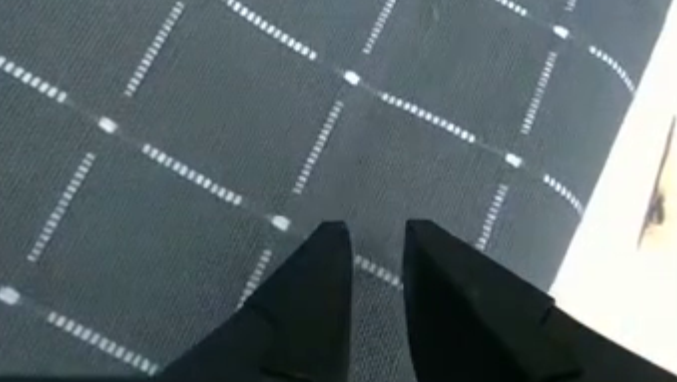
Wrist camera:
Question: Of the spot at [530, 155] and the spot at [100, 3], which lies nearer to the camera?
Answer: The spot at [100, 3]

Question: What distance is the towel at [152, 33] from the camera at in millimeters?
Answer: 113 millimeters

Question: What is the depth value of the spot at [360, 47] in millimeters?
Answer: 131 millimeters

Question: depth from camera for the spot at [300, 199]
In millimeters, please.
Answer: 125 millimeters

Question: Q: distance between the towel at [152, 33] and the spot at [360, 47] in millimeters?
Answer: 42 millimeters

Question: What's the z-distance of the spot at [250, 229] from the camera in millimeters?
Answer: 120 millimeters

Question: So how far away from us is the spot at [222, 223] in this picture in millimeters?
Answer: 118 millimeters

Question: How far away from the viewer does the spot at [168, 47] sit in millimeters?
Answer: 114 millimeters

